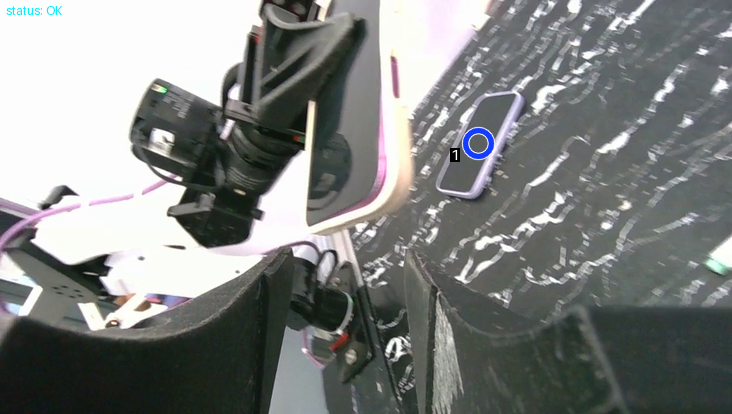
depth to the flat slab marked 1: 49.1 centimetres
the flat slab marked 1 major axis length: 15.8 centimetres
